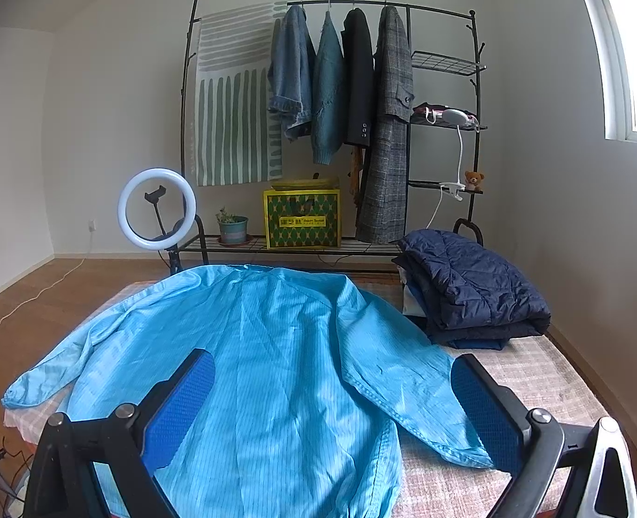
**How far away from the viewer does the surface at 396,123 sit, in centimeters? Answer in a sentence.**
The surface at 396,123 appears at a camera distance of 97.3 cm.

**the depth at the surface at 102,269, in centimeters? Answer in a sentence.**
Relative to the camera, the surface at 102,269 sits at a depth of 167.7 cm.

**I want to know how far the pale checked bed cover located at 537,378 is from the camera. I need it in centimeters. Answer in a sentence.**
The pale checked bed cover located at 537,378 appears at a camera distance of 39.3 cm.

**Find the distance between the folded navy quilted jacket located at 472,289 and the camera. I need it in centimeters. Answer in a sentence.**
The folded navy quilted jacket located at 472,289 is at a depth of 51.1 cm.

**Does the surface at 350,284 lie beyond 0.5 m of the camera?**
yes

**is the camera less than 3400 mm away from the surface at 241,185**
yes

